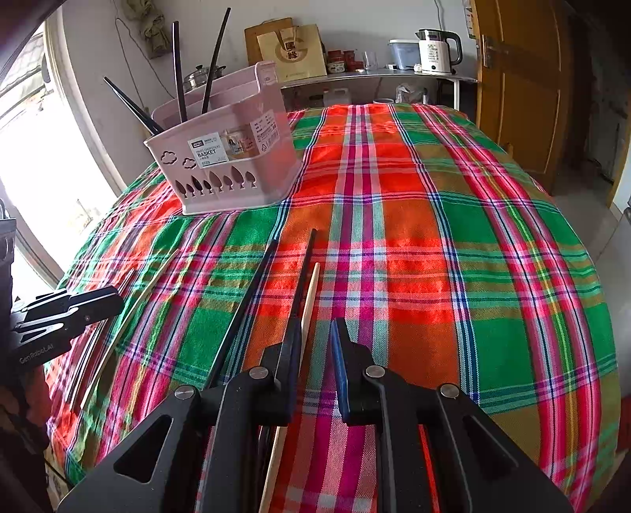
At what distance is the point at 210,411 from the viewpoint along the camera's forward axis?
2.52 inches

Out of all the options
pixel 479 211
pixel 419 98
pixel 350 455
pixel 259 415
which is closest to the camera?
pixel 259 415

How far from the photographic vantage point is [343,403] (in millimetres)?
70

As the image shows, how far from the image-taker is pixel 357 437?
0.316ft

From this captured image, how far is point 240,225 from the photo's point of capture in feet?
0.74

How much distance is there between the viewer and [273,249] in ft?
0.63

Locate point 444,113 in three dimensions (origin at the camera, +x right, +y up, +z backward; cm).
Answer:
(26.1, 30.4, -36.3)

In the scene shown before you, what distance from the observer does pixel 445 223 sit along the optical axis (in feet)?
0.56

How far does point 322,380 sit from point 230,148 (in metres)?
0.20

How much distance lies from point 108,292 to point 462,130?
506 millimetres

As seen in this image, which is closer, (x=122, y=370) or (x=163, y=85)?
(x=122, y=370)

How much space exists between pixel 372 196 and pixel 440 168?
0.10 m

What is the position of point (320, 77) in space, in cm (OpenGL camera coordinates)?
(3.5, 92.3, -93.8)

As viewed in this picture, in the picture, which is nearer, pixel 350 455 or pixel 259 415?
pixel 259 415

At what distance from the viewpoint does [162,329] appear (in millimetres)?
163

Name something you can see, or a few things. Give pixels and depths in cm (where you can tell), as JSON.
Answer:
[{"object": "window", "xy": [43, 165]}, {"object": "kettle", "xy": [434, 51]}, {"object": "pink utensil basket", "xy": [228, 170], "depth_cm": 21.6}, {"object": "wooden door", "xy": [520, 79]}]

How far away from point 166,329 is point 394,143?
1.091 ft

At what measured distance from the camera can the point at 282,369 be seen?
3.22 inches
